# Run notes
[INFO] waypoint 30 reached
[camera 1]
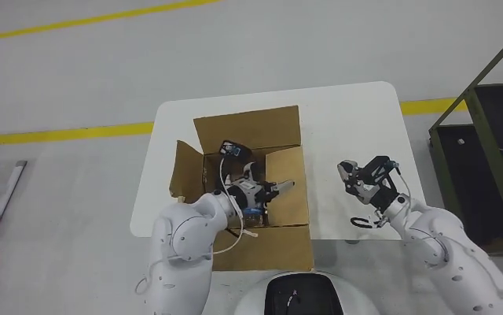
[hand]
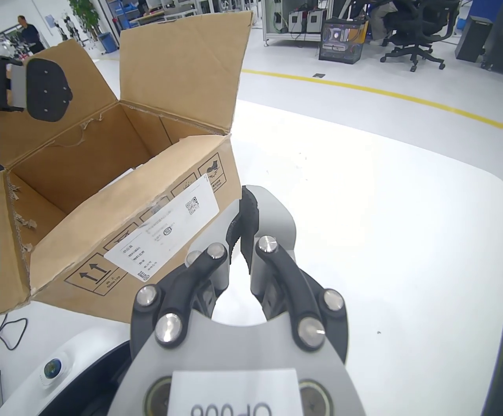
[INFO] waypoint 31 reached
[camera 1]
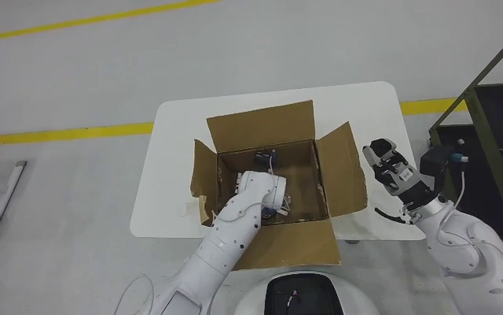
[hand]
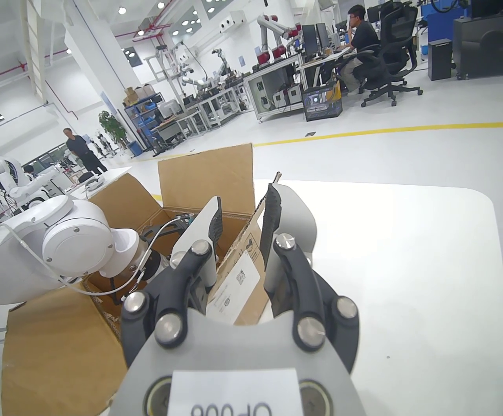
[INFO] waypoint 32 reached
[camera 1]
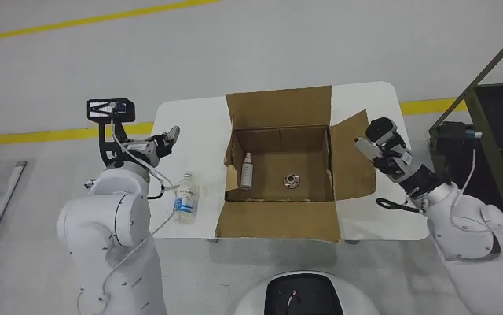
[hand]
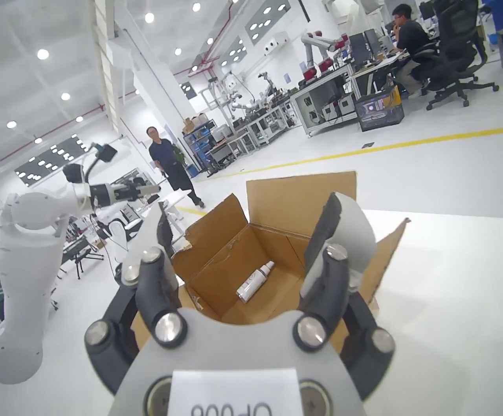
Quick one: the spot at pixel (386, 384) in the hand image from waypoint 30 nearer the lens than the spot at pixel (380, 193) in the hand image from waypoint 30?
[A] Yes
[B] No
[A]
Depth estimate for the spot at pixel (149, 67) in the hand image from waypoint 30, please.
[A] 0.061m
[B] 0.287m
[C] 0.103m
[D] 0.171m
[B]
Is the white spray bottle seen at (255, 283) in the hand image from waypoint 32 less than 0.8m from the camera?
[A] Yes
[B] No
[A]
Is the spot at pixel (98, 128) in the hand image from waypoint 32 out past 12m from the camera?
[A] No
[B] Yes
[A]
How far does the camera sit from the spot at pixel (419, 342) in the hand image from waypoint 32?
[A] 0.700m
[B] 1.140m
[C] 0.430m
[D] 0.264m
[D]
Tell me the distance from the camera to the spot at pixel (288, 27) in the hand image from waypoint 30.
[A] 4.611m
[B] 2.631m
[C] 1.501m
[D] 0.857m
[B]
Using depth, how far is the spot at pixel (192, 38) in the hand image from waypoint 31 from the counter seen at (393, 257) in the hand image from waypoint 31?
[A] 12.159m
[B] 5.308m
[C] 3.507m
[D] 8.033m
[D]
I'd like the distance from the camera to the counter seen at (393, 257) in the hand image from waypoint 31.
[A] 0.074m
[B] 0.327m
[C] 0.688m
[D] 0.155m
[B]
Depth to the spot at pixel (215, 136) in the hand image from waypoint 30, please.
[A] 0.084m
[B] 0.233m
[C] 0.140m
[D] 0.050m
[B]
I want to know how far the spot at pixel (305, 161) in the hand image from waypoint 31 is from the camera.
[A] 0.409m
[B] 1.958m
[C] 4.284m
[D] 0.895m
[B]
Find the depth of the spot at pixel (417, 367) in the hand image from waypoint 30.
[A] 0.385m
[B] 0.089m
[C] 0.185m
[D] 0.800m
[C]
